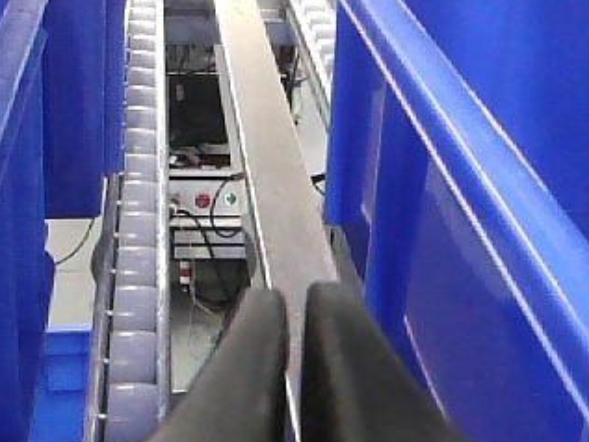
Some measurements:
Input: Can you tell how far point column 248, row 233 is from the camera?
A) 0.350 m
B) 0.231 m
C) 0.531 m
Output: C)
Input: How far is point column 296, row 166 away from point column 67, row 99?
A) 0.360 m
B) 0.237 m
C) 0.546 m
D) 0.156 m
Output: D)
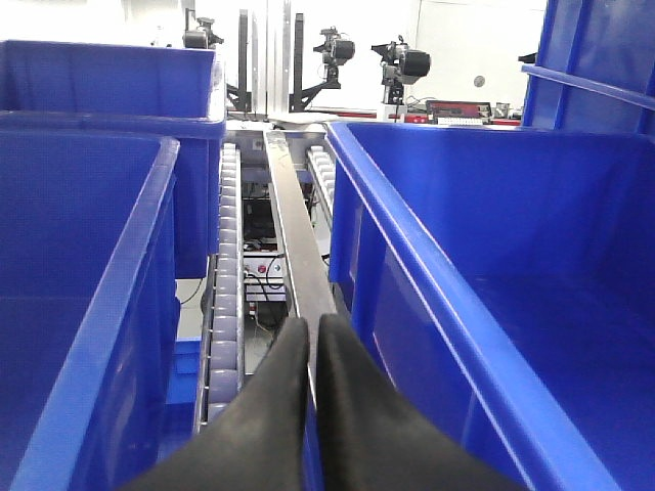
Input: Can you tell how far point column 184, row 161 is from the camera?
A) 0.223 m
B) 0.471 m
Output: B)
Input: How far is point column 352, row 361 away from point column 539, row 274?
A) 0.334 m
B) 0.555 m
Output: B)
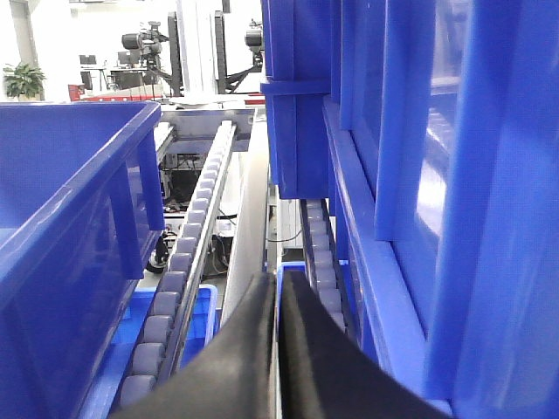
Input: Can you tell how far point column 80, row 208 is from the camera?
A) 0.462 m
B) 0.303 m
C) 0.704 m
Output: B)
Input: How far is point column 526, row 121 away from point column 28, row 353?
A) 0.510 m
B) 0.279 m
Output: B)
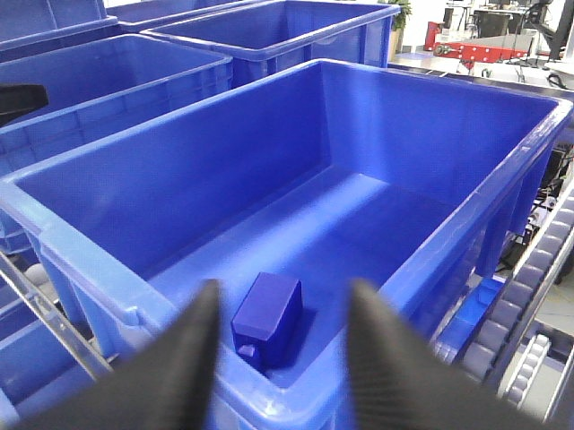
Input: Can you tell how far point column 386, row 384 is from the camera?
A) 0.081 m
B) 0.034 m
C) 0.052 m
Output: A)
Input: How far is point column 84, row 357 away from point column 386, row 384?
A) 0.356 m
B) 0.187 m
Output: A)
